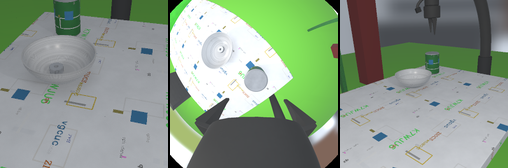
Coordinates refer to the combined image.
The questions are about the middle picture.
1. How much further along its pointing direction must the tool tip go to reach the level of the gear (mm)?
190 mm.
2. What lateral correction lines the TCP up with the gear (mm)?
168 mm to the left.
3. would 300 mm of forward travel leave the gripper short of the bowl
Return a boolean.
False
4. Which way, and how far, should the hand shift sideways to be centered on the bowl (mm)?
218 mm to the left.
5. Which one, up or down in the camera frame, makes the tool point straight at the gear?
Up.
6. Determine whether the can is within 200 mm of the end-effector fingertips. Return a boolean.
True
